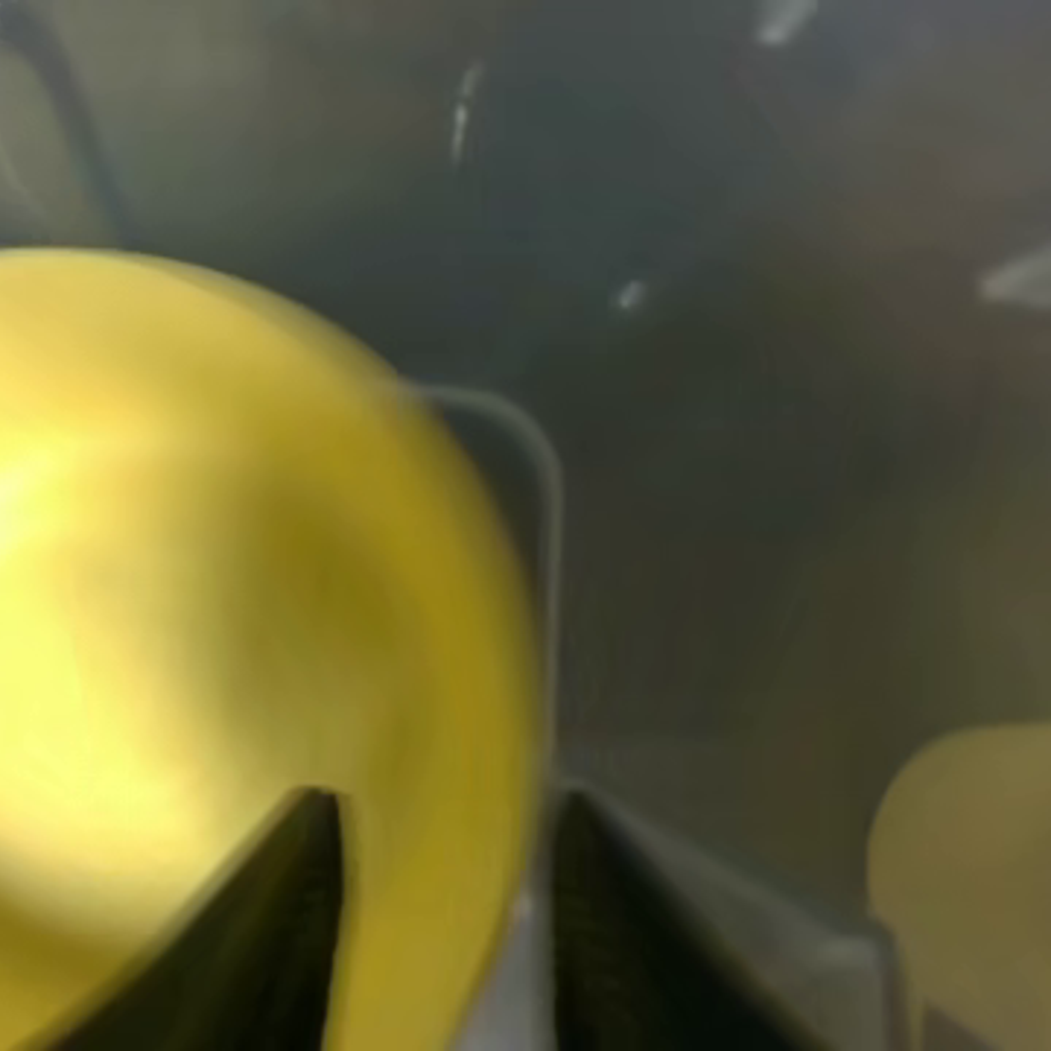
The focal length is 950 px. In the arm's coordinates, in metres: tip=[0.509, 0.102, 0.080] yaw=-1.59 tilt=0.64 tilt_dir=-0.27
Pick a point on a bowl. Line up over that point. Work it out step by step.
Bowl: pixel (10, 643)
Spot straight below the gripper: (353, 788)
Offset right in the image ≈ -0.052 m
Offset up in the image ≈ 0.024 m
Image right, in the arm's axes = (cos(yaw), sin(yaw)) = (cos(-1.59), sin(-1.59)) = (-0.019, -1.000)
Image up, in the arm's axes = (-sin(yaw), cos(yaw)) = (1.000, -0.019)
Move = offset right * image right + offset up * image up = -0.052 * (-0.019, -1.000) + 0.024 * (1.000, -0.019) = (0.025, 0.052) m
Goal = tip + move = (0.509, 0.102) + (0.025, 0.052) = (0.534, 0.154) m
Distance to move = sqrt(0.025^2 + 0.052^2) = 0.058 m
Lined up before the move (within 0.02 m)? 0.058 >= 0.02, so no
